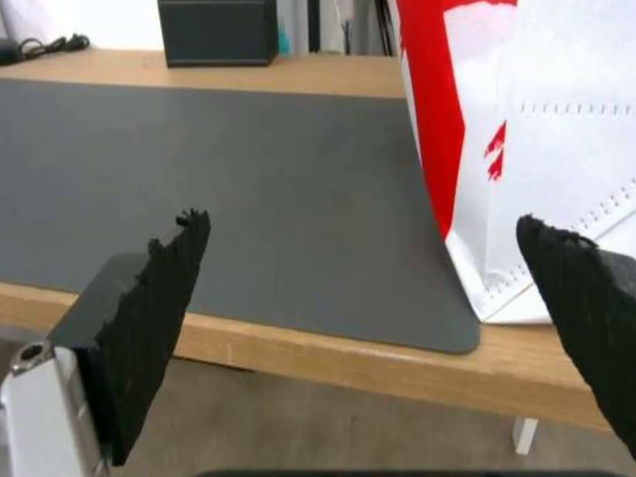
The estimated depth of the takeout bag near (550, 101) from the camera is 19.2 centimetres.
The estimated depth of the surface at (116, 94) from the camera is 60.1 centimetres.
The estimated depth of the surface at (142, 398) from the camera is 9.0 centimetres.
